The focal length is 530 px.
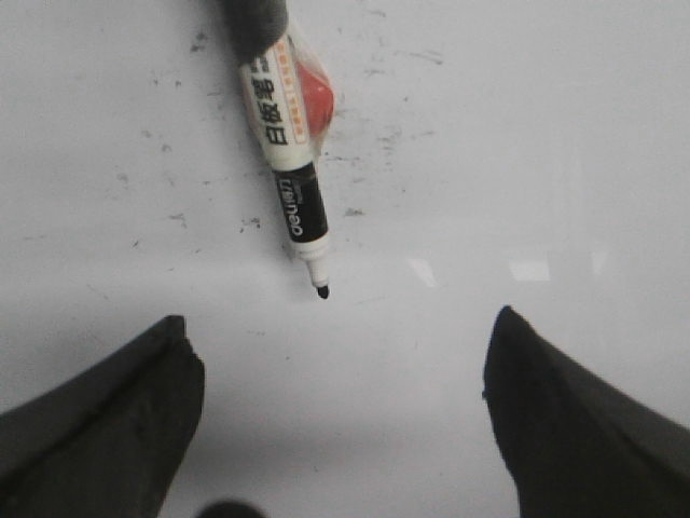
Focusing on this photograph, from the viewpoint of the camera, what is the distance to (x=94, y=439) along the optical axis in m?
0.074

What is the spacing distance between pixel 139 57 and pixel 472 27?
0.356 ft

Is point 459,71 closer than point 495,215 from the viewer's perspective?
Yes

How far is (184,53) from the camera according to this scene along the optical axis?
173mm

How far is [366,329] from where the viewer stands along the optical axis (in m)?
0.238

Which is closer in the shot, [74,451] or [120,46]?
[74,451]

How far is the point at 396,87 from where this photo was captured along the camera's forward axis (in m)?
0.182

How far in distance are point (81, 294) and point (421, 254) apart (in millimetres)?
141

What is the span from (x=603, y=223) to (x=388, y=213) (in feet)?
0.288

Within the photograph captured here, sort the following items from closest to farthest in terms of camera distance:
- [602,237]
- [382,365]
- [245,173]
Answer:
1. [245,173]
2. [602,237]
3. [382,365]

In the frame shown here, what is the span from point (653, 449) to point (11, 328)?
0.242 m

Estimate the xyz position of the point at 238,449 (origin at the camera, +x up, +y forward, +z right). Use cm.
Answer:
(-11.0, 27.4, -5.5)

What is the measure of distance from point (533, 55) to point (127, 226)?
160 mm

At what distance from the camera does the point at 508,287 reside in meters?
0.230

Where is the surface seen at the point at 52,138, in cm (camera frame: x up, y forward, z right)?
(3.3, 18.5, -10.2)

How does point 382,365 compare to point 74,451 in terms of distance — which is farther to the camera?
point 382,365

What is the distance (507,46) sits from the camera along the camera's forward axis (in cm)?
17.7

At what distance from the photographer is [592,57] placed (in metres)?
0.180

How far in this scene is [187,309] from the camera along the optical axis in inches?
8.94

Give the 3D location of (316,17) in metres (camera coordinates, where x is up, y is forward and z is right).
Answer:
(0.069, 0.170, -0.009)

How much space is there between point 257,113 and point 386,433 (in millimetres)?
185

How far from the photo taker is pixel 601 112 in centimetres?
19.1

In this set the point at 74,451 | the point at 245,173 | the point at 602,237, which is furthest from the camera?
the point at 602,237
